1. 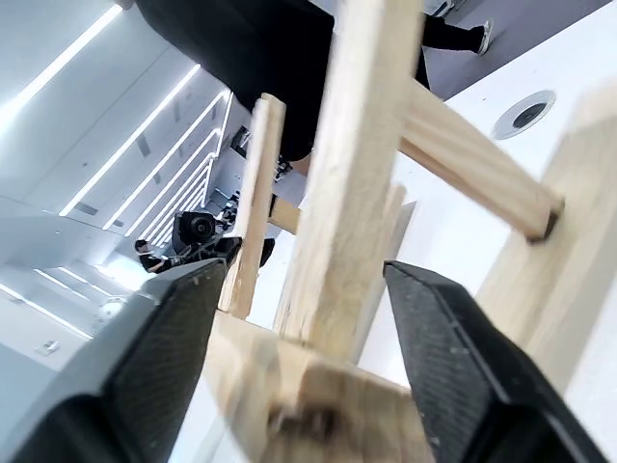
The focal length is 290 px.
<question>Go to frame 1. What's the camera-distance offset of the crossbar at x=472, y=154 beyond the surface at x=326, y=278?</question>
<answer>Close to 5.6 cm.</answer>
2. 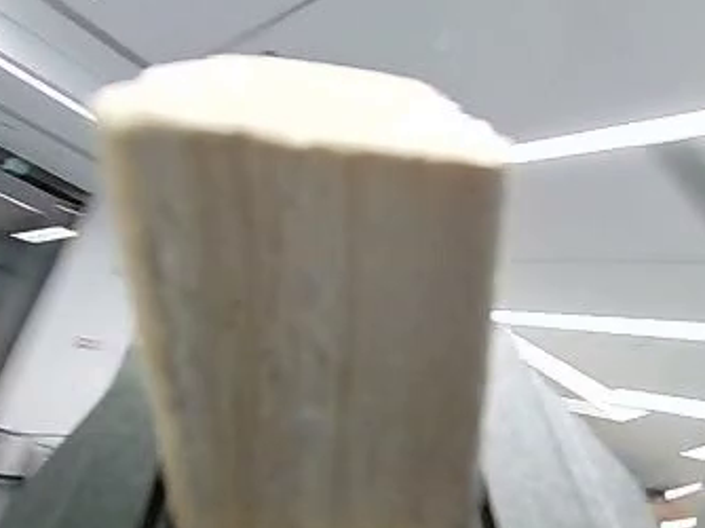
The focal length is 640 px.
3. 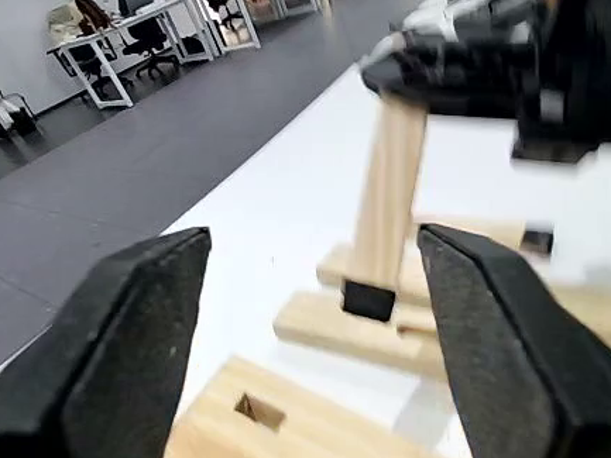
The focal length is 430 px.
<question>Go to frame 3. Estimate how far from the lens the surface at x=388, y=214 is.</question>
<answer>It's about 24.6 cm away.</answer>
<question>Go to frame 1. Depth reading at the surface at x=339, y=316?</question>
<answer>It's roughly 9.4 cm from the lens.</answer>
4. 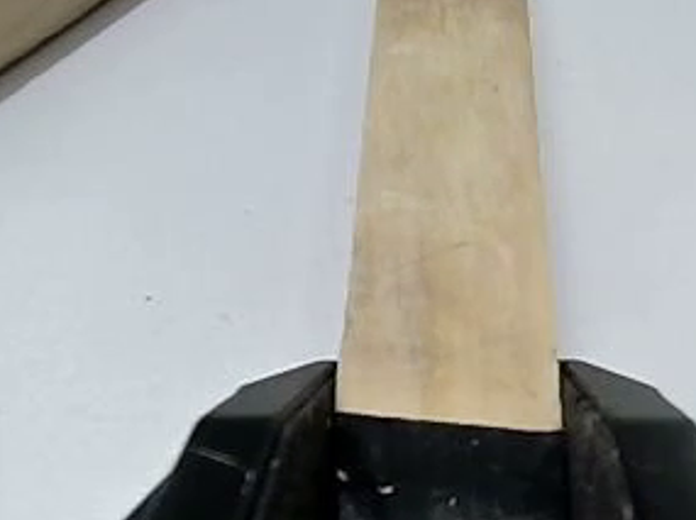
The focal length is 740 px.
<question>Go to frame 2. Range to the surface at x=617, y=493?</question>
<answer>The surface at x=617, y=493 sits about 5.9 cm away.</answer>
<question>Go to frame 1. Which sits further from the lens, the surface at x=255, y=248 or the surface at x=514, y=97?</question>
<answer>the surface at x=514, y=97</answer>
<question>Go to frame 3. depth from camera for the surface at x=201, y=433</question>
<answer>It's 27.8 cm away.</answer>
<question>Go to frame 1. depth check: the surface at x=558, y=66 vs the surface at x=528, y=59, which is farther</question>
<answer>Farther: the surface at x=528, y=59</answer>
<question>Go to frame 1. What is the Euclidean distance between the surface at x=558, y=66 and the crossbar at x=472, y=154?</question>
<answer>Roughly 24.6 cm in a straight line.</answer>
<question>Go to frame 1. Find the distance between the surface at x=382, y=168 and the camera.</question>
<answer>10.5 cm from the camera.</answer>
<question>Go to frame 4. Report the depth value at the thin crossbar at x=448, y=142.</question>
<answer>11.5 cm.</answer>
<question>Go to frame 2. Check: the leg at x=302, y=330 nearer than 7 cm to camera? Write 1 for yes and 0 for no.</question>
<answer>1</answer>
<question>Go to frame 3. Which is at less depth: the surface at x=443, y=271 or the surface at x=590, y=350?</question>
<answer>It looks like the surface at x=590, y=350 is nearer.</answer>
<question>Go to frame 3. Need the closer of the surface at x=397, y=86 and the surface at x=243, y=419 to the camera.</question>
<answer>It looks like the surface at x=397, y=86 is nearer.</answer>
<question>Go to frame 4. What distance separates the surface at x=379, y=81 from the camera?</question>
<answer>12.7 cm or so.</answer>
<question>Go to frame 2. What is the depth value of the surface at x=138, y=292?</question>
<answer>That's 5.4 cm.</answer>
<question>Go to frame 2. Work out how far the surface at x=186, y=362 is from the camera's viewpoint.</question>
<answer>It's roughly 5.5 cm from the lens.</answer>
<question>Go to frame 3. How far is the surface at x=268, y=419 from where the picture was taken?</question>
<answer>It's roughly 28.0 cm from the lens.</answer>
